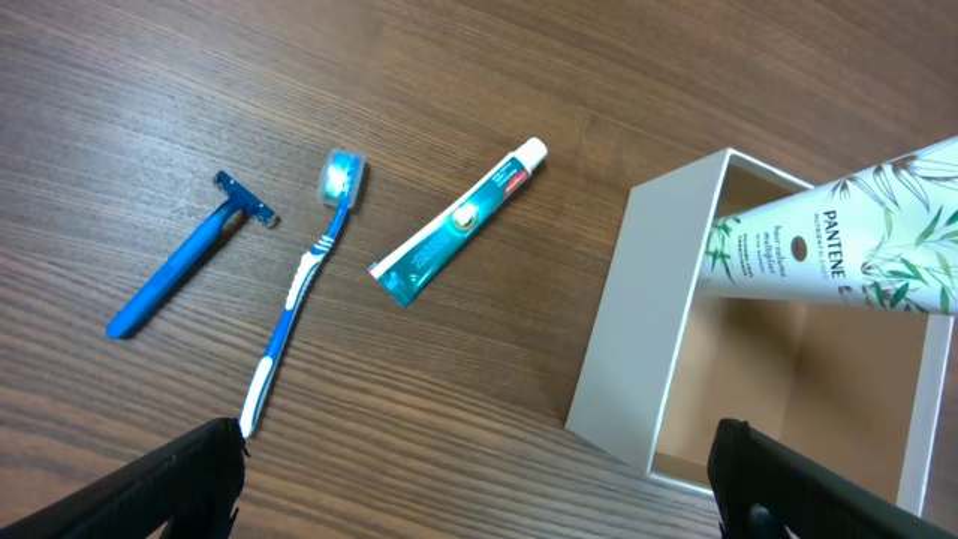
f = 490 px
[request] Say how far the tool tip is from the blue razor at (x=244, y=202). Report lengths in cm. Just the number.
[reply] 25.2
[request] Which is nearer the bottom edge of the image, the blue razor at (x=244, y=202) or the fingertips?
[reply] the fingertips
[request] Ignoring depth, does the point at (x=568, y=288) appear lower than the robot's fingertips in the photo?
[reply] no
